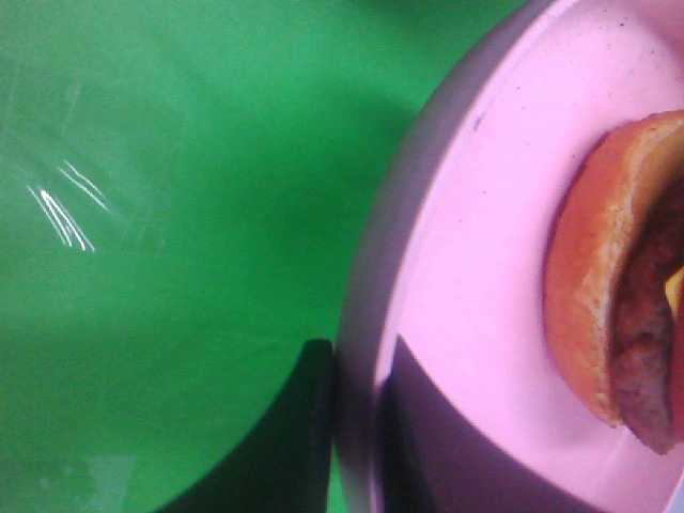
The real-world distance between the surface at 58,428 and the surface at 61,335 is approximately 3.7 cm.
For the surface at 84,342 versus the burger at 621,299, closer to the camera is the burger at 621,299.
The surface at 244,323 has a depth from the camera of 24.3 cm.
By my estimate, the surface at 35,356 is 18.6 cm from the camera.
The z-distance from the camera to the surface at 61,335 is 19.0 cm.
From the surface at 84,342 to the burger at 621,299 it is 17.9 cm.
When the surface at 58,428 and the surface at 219,316 are compared by distance to the camera, the closer is the surface at 58,428.
